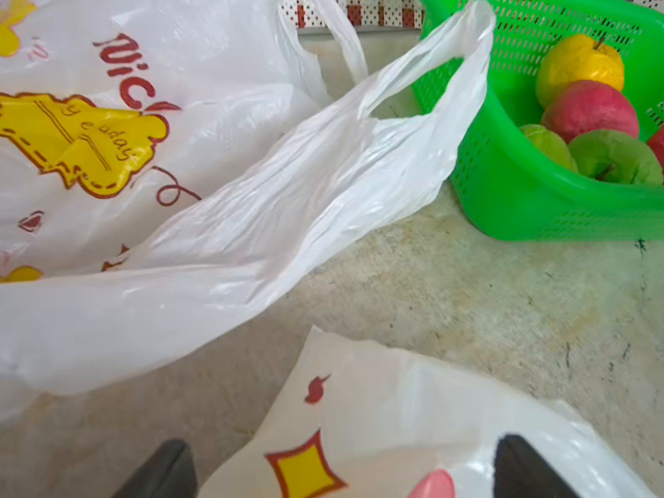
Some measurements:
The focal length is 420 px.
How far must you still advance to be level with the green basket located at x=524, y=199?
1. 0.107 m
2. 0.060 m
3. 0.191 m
3. 0.191 m
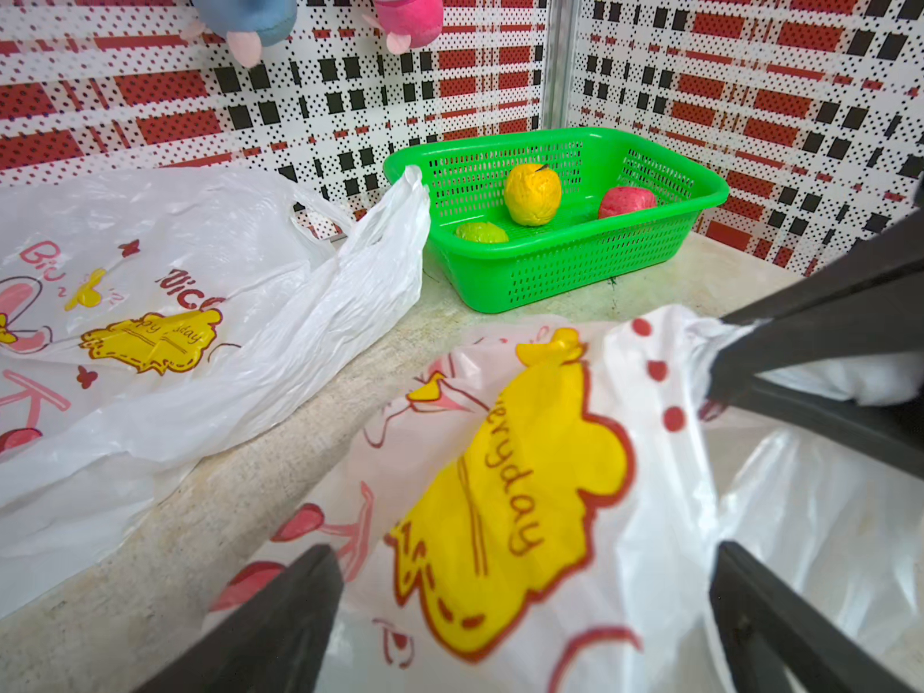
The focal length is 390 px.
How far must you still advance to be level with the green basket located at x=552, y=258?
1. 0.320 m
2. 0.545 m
1. 0.320 m
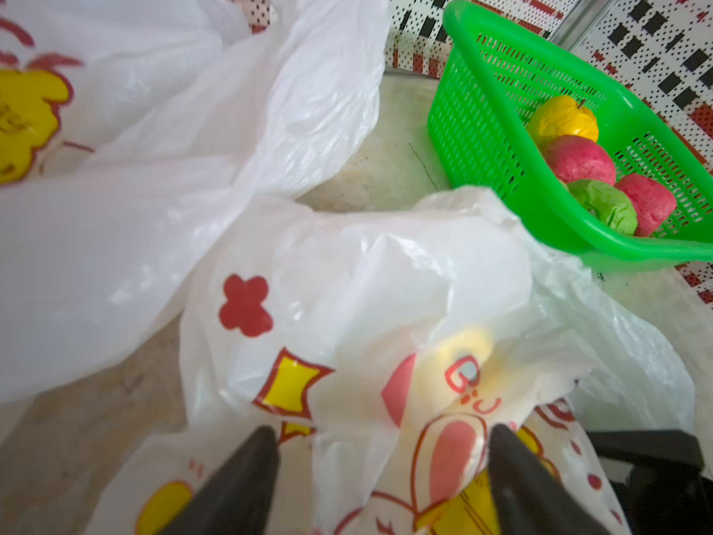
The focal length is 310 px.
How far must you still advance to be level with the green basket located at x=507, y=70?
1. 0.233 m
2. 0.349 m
2. 0.349 m
